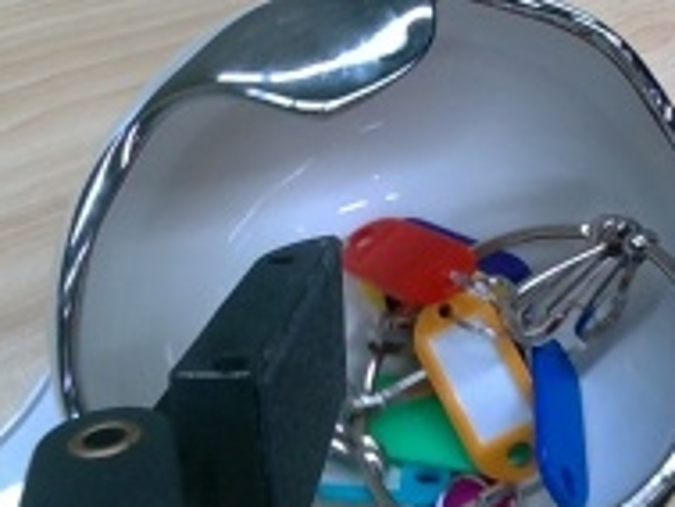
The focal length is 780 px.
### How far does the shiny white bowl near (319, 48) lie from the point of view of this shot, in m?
about 0.134m

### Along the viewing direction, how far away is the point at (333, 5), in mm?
about 138mm

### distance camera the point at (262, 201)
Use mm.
about 198mm

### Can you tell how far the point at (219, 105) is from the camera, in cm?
about 13.9cm

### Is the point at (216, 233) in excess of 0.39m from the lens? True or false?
false

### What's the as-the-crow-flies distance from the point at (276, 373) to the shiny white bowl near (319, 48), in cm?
about 7.5cm

